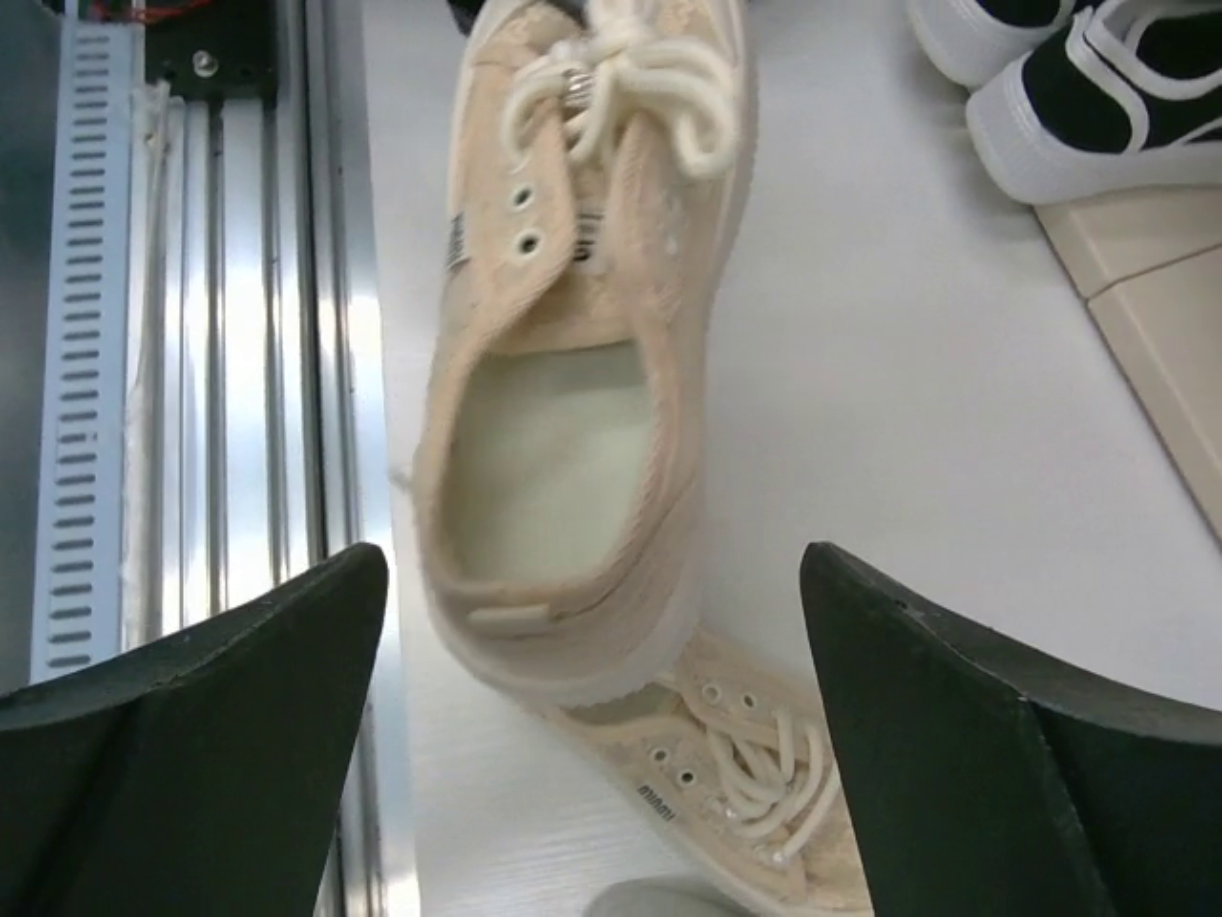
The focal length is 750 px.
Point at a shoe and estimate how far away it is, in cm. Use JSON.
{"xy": [604, 128], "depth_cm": 18.0}
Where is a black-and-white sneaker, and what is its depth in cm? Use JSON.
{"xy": [1114, 106], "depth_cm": 36.6}
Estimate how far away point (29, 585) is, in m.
0.354
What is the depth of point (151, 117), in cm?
42.1
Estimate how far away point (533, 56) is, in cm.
20.9
